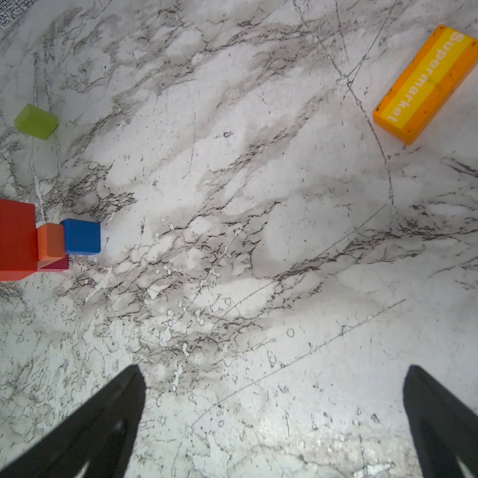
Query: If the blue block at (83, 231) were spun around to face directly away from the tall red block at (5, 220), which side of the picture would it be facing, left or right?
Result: Right.
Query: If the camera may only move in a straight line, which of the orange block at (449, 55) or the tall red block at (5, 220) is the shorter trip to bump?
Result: The orange block.
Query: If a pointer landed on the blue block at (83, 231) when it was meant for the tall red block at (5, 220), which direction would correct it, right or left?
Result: Left.
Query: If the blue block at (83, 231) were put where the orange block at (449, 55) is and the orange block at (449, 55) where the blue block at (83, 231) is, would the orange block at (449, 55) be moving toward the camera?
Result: No.
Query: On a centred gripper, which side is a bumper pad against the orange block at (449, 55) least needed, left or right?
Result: Left.
